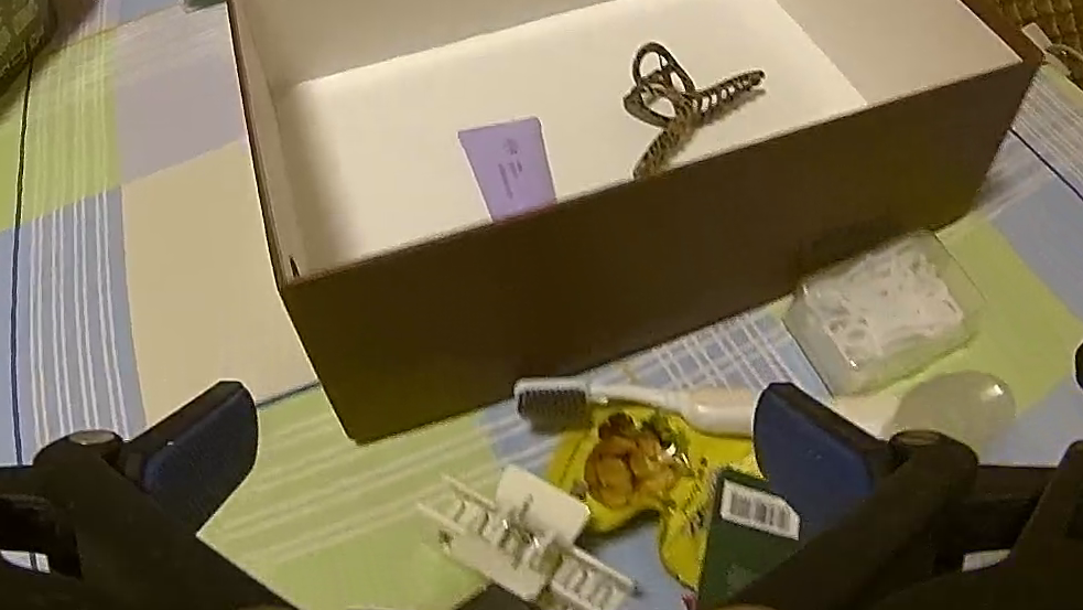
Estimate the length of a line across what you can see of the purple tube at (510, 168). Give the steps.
Real span ~ 4.0 cm
Endpoints: (475, 176), (548, 160)
Span in the image = sqrt((548 - 475)**2 + (176 - 160)**2) = 75 px
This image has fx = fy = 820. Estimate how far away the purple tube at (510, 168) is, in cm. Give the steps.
Distance = focal length * real span / span in the image = 820 * 4.0 / 75 = 43.7 cm
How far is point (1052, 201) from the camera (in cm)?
41.1
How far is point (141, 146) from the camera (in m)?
0.478
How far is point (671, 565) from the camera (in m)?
0.288
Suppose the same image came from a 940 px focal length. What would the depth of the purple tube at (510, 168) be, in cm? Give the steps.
Distance = focal length * real span / span in the image = 940 * 4.0 / 75 = 50.1 cm
